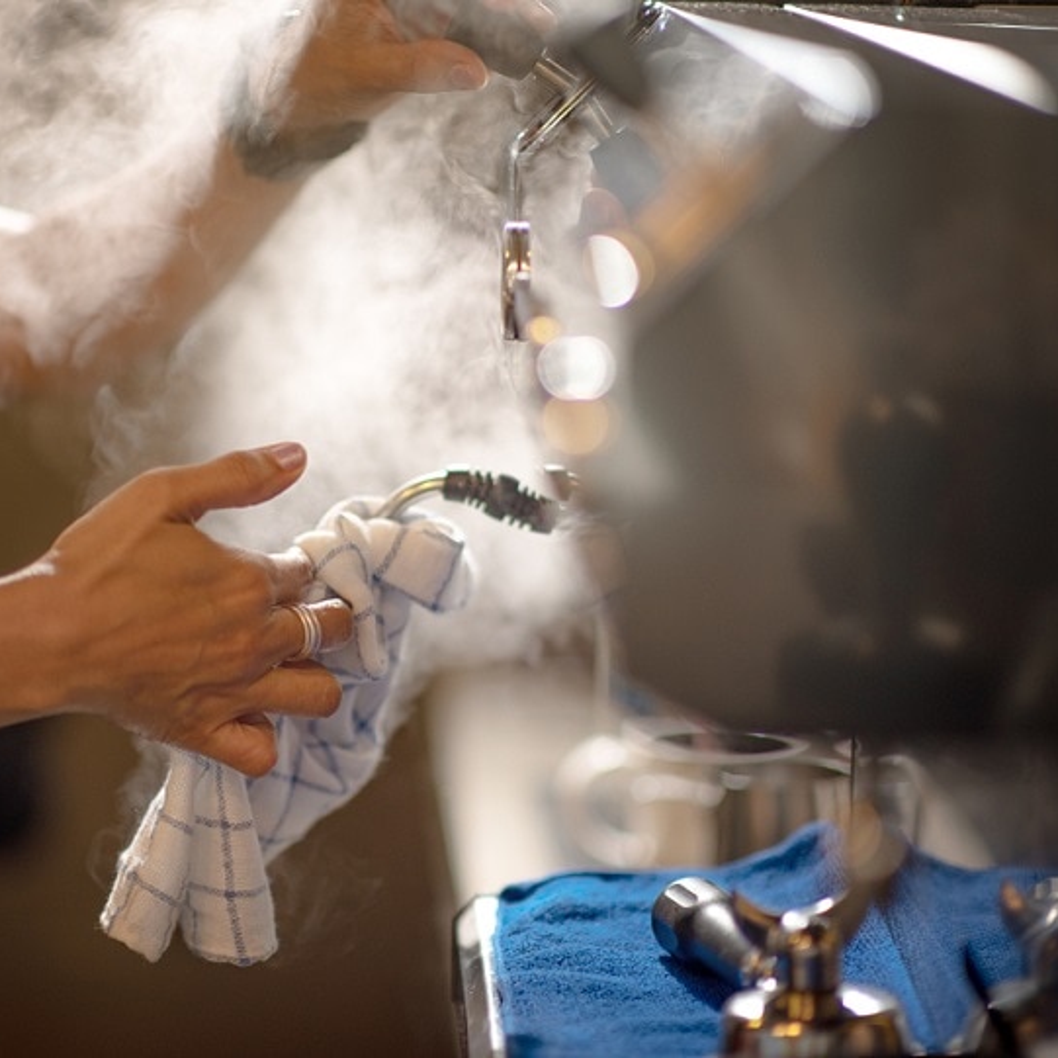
**Question:** So how far away from us is the checkered dish towel seen at column 313, row 763 in this picture (m)? Answer in JSON.
**Answer:** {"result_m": 1.093}

